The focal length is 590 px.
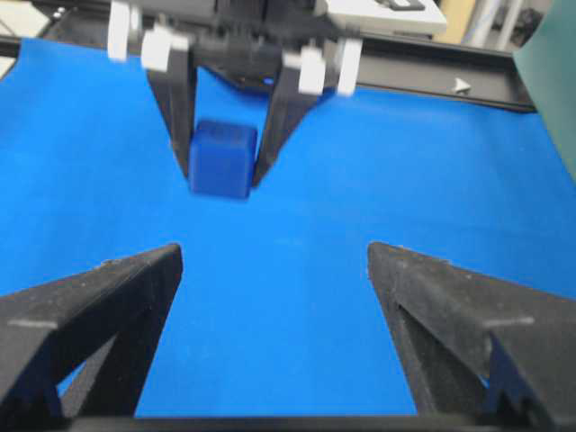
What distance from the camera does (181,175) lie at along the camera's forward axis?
586 millimetres

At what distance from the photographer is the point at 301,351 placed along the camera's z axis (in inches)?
17.80

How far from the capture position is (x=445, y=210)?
1.985 feet

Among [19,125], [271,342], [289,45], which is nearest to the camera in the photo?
[289,45]

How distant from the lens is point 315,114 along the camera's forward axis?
27.74 inches

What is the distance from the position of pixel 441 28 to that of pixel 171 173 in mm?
747

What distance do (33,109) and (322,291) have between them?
378 mm

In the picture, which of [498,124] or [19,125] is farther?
[498,124]

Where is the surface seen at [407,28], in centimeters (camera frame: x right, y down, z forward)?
(23.3, -37.4, 111.8)

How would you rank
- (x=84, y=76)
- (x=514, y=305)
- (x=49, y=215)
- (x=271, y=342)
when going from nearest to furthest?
(x=514, y=305) < (x=271, y=342) < (x=49, y=215) < (x=84, y=76)

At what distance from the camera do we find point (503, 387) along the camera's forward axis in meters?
0.084

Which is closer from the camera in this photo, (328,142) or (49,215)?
(49,215)

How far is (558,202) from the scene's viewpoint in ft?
2.104

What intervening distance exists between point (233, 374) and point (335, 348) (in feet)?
0.274

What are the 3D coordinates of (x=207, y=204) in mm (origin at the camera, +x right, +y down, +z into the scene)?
(-74, -18, 561)

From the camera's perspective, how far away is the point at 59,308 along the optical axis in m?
0.097

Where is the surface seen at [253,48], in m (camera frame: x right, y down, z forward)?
(-0.016, -0.086, 0.287)

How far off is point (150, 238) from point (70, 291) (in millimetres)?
419

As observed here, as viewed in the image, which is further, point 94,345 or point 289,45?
point 289,45

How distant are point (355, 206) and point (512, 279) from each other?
0.535 feet

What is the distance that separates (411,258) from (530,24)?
2816 mm

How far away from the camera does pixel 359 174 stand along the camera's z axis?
24.80 inches

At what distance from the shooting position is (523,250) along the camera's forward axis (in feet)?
1.884
